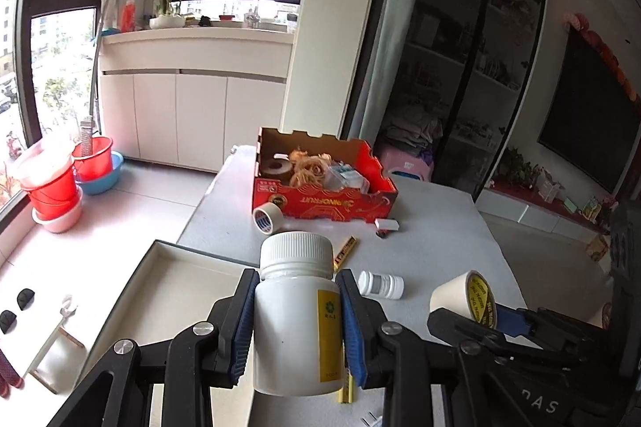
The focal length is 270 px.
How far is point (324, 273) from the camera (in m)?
0.104
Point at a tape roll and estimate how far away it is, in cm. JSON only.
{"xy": [466, 295], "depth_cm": 13.4}
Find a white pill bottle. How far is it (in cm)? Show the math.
Position in the image: (297, 297)
Endpoints: (254, 313), (341, 313)
Span in the image = 341 − 254 = 87 px
Physical span ≈ 3.2 cm
Depth = focal length × physical span ÷ span in the image = 270 × 3.2 ÷ 87 = 9.9 cm
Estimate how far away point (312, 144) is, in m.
0.701
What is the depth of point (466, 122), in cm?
143.7
